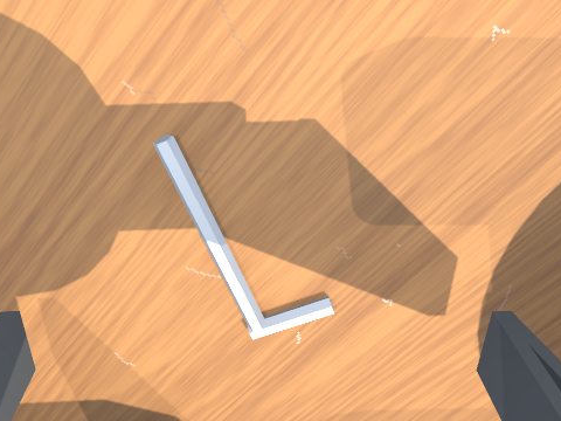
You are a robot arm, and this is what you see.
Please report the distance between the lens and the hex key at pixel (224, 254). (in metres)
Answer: I'd say 0.111 m.
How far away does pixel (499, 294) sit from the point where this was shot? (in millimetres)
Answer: About 127 mm from the camera.
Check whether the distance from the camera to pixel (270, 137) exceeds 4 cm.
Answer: yep
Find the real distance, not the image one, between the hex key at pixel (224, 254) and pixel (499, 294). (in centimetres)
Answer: Somewhere around 6.6 cm.
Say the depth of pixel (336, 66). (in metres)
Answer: The camera is 0.097 m from pixel (336, 66).
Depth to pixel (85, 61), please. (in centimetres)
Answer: The camera is 9.2 cm from pixel (85, 61).
